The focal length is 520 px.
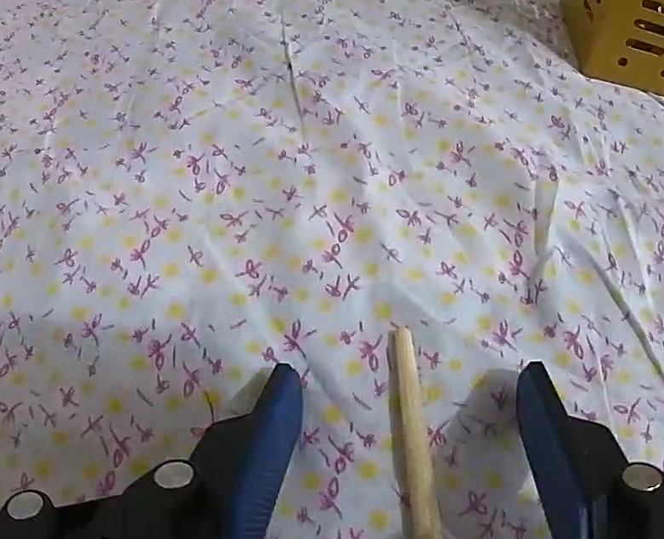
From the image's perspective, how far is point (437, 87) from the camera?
0.189m

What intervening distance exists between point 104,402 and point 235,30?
164 mm

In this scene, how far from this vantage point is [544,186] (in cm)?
16.3

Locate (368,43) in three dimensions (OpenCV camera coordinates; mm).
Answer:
(13, -94, 205)

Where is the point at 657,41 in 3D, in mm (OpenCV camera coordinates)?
(140, -101, 182)

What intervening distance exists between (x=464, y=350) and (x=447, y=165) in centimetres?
6.5

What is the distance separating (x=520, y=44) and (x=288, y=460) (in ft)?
0.655

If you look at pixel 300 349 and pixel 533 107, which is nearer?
pixel 300 349

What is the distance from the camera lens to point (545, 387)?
105 millimetres

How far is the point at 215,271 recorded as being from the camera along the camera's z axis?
146 millimetres

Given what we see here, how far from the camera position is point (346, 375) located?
0.130 metres

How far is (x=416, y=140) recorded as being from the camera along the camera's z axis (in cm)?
17.3

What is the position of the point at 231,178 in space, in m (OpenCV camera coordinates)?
(-0.032, -0.029, 0.164)

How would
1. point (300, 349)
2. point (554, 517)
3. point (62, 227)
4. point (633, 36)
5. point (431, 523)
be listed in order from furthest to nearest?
point (633, 36), point (62, 227), point (300, 349), point (431, 523), point (554, 517)

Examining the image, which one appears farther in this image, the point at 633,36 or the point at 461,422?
the point at 633,36

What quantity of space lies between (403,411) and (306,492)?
0.031 meters

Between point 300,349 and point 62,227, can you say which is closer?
point 300,349

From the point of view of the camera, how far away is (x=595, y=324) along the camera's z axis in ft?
0.449

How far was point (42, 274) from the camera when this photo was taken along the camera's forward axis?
14.5 cm

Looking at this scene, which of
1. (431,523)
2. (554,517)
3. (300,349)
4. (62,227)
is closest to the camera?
(554,517)

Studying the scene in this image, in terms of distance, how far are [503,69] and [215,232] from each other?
135mm

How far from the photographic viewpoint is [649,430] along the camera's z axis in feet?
0.388

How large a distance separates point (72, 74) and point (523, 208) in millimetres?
192
